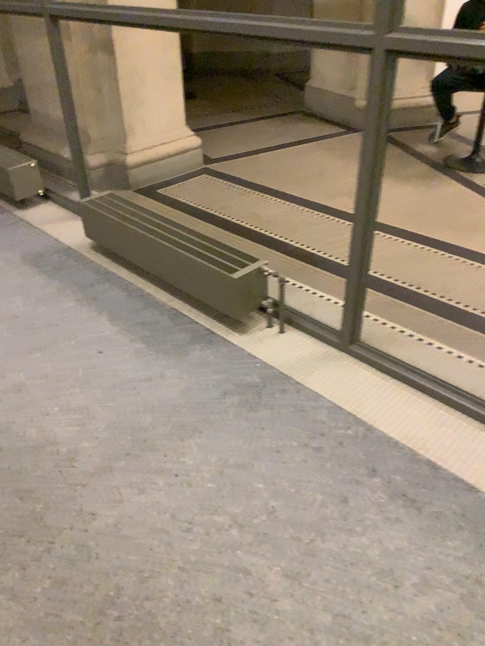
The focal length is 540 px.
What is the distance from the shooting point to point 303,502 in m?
1.60

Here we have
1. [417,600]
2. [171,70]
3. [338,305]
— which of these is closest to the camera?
[417,600]

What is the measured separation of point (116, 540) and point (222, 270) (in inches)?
44.5

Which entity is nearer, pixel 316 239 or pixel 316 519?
pixel 316 519

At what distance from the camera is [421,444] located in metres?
1.77

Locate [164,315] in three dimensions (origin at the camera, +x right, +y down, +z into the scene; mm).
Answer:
(-352, -3, 2441)

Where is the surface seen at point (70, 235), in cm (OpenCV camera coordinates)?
(-101, -48, 318)

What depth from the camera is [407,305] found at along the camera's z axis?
8.07ft

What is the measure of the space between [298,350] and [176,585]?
107cm

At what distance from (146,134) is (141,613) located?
3.28 meters

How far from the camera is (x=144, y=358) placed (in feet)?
7.17

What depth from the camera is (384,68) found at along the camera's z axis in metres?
1.62

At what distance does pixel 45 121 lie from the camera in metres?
4.30

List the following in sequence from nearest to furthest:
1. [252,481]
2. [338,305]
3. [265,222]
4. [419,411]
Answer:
1. [252,481]
2. [419,411]
3. [338,305]
4. [265,222]

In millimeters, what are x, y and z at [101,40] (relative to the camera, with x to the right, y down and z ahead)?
(-927, -1823, 3537)

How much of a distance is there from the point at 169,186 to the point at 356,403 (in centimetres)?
243

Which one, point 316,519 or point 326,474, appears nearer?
point 316,519

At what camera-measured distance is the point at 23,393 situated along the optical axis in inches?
79.3

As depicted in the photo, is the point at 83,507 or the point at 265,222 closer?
the point at 83,507

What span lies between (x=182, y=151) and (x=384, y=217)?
1701 millimetres

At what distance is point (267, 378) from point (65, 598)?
39.7 inches

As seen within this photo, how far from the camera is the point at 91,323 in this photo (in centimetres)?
240

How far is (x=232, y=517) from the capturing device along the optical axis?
1.55m
